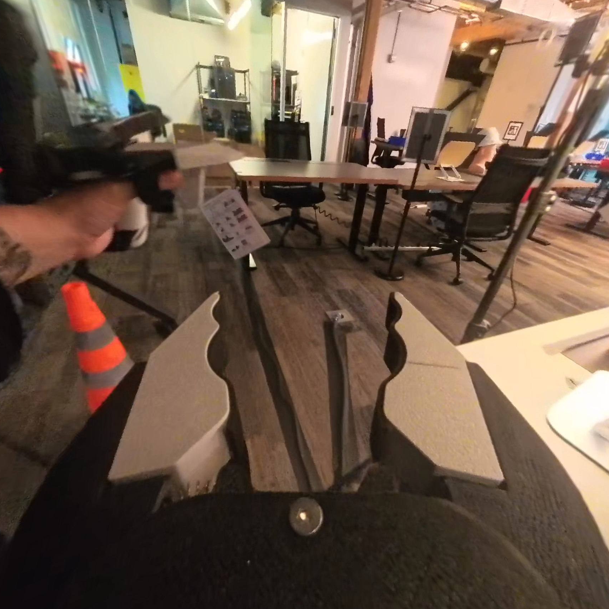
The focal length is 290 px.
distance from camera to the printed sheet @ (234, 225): 2.08 m
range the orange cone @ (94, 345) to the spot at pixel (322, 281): 1.71 m
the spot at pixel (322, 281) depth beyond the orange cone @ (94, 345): 1.54 m
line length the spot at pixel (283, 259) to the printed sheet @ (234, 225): 0.60 m
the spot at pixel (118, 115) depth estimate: 5.20 m
